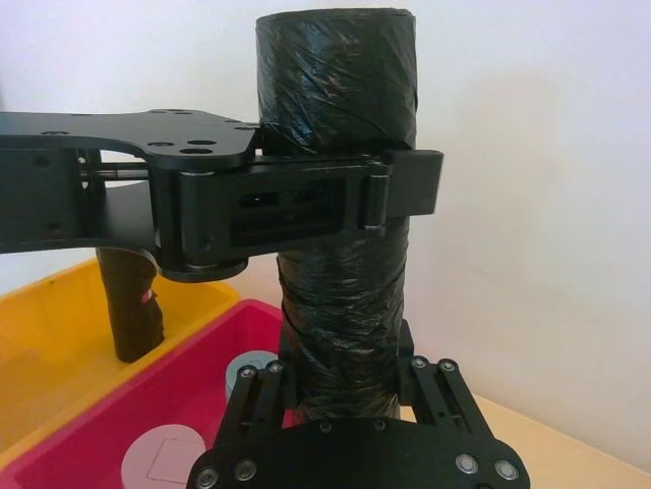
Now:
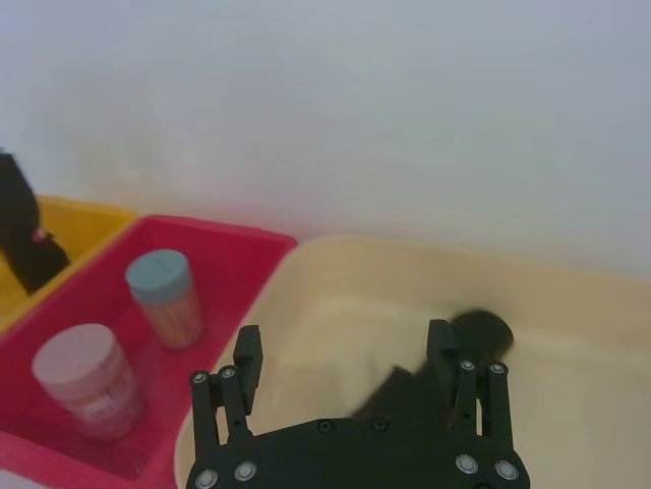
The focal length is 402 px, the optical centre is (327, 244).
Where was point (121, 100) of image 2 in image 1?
hidden
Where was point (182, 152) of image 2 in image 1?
hidden
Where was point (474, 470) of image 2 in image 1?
on the gripper
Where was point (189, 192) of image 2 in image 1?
hidden
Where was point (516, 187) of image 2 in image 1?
out of view
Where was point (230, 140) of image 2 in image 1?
hidden
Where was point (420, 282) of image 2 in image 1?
out of view
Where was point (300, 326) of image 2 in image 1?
out of view
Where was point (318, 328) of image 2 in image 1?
out of view
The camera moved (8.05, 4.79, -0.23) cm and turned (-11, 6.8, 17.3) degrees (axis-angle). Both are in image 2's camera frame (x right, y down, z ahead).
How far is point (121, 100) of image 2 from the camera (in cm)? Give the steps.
In image 1: hidden, so can't triangulate
Estimated depth ≈ 39.9 cm
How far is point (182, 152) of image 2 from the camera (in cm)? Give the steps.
In image 1: hidden, so can't triangulate
Estimated depth ≈ 41.7 cm
